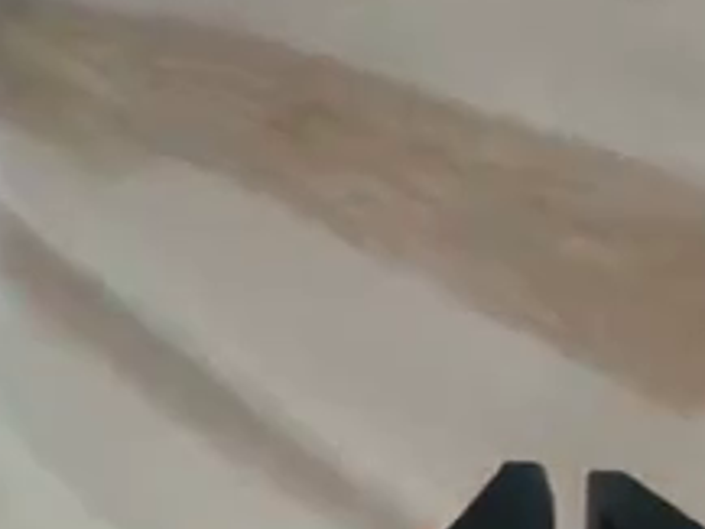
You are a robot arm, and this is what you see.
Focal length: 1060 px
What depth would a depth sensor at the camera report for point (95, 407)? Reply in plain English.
About 27.4 centimeters.
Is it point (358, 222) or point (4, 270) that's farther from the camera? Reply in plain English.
That would be point (4, 270).
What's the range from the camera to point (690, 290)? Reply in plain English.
20.0 centimeters, roughly.
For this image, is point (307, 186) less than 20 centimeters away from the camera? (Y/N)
N
